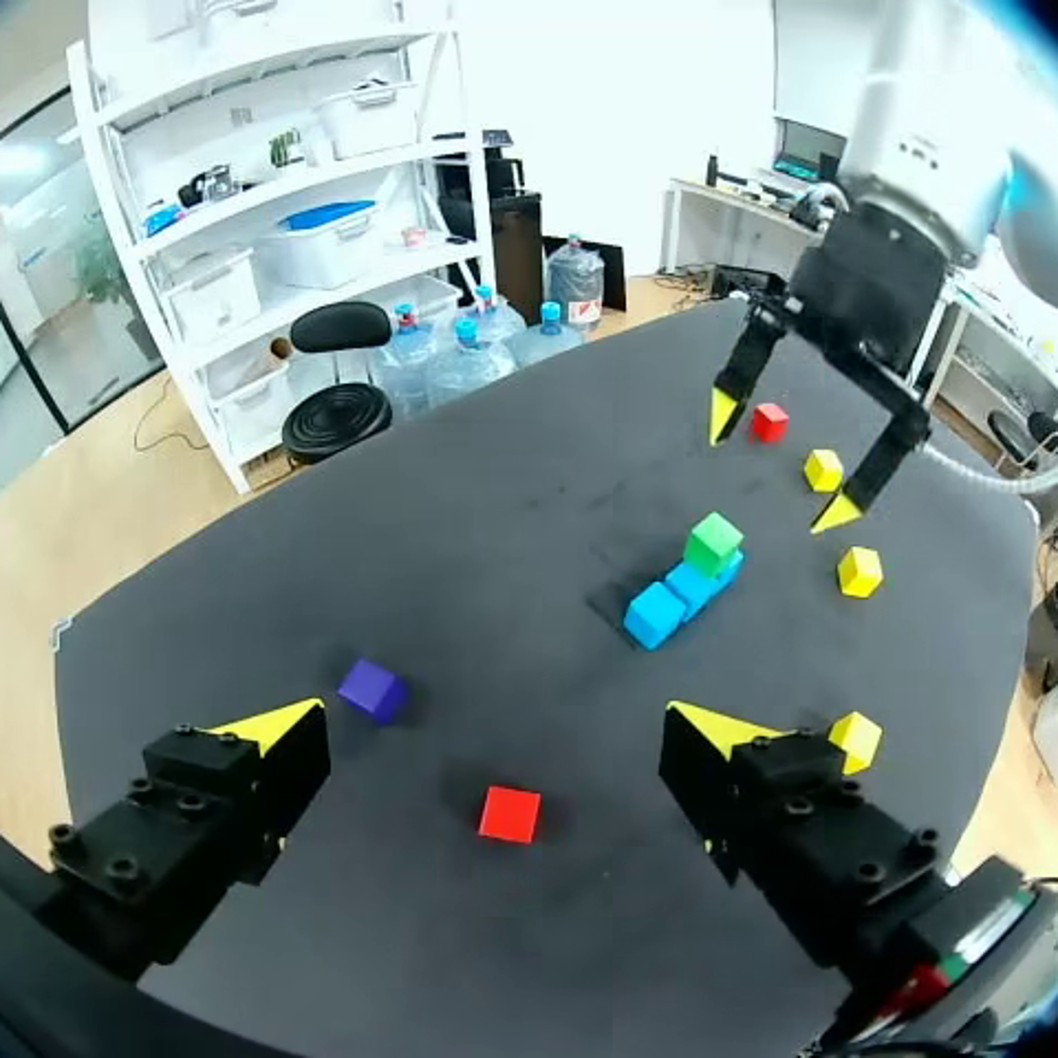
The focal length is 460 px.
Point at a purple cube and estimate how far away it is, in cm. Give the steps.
Position in the image: (373, 691)
Edges: (346, 672), (402, 709)
Span in the image = √((402 - 346)² + (709 - 672)²) = 67 px
Actual span ≈ 4.4 cm
Distance from the camera = focal length × actual span / span in the image = 460 × 4.4 / 67 = 30.2 cm
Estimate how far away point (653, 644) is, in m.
0.30
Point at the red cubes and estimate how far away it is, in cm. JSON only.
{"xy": [512, 816], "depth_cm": 22.4}
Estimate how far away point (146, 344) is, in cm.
241.4
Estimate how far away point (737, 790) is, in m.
0.07
